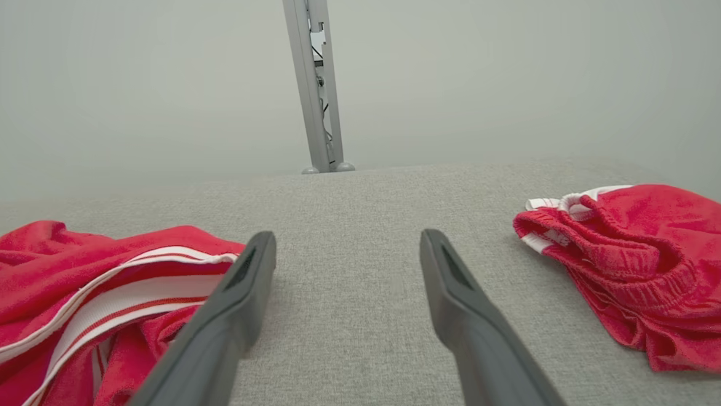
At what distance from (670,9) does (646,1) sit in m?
0.045

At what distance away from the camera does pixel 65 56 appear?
0.613 metres

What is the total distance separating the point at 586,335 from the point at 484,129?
541mm

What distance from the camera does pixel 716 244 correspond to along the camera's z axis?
0.718 ft

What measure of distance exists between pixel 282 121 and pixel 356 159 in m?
0.163

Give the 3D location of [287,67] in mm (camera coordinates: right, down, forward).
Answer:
(-131, -240, 631)

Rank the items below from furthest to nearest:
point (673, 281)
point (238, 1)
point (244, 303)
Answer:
point (238, 1) > point (673, 281) > point (244, 303)

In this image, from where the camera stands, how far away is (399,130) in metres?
0.700

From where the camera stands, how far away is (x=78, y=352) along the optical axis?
0.168 meters

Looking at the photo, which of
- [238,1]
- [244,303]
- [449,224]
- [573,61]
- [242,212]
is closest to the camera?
[244,303]

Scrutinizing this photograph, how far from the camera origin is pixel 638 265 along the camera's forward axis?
19.4 cm

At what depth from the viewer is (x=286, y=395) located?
0.189m

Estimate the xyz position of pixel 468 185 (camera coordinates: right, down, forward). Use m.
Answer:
(0.111, -0.019, 0.378)

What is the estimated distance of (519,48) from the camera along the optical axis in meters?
0.621

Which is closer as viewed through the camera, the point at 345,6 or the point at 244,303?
the point at 244,303

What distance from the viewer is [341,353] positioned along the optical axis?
20.8 centimetres

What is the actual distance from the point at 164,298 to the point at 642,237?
0.276m

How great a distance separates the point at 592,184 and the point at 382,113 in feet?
1.303

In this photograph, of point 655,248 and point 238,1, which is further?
point 238,1

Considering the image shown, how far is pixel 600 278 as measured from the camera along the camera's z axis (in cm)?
21.1

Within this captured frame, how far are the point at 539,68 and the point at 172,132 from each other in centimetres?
69.0

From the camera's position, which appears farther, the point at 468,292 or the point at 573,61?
the point at 573,61

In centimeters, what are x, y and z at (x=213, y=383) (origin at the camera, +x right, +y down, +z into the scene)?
(-2.6, 3.2, 6.2)
